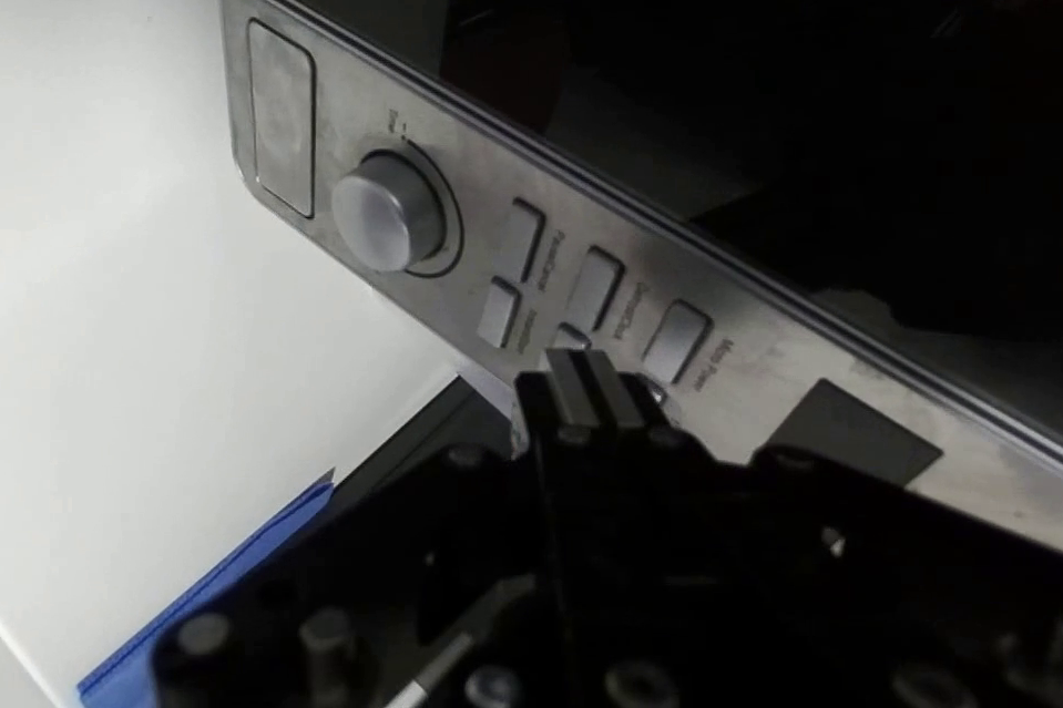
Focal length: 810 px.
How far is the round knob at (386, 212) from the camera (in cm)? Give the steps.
Physical size ≈ 3.0 cm
Edges: (353, 171), (424, 259)
Size in pixels = √((424 − 353)² + (259 − 171)²) = 113 px
Distance from the camera = focal length × physical size / size in pixels = 810 × 3.0 / 113 = 21.5 cm
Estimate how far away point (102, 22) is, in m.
0.225
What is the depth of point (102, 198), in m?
0.262
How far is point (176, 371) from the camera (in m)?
0.351
